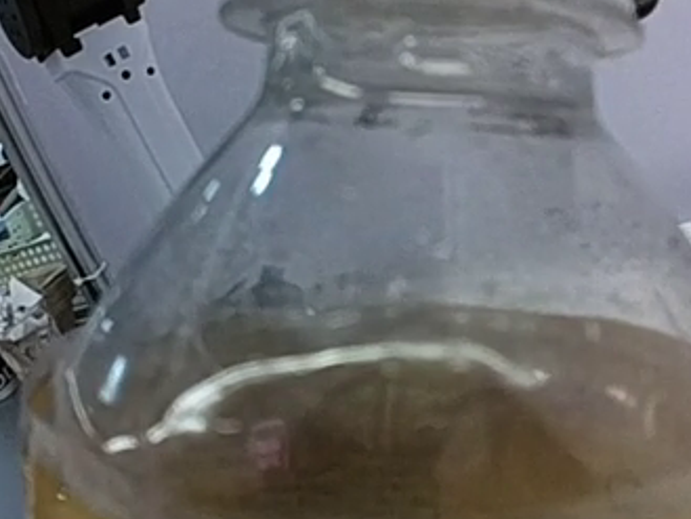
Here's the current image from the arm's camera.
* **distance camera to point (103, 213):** 754 millimetres
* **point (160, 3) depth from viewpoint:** 641 millimetres
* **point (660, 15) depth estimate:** 587 millimetres
